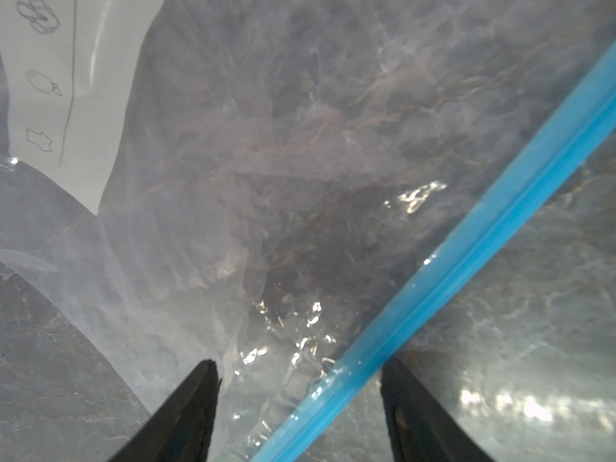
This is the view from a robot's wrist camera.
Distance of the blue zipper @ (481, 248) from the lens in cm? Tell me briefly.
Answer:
7.9 cm.
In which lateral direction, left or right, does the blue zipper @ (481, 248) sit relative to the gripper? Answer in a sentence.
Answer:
That's right.
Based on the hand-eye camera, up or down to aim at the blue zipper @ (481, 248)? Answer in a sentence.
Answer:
Camera frame says up.
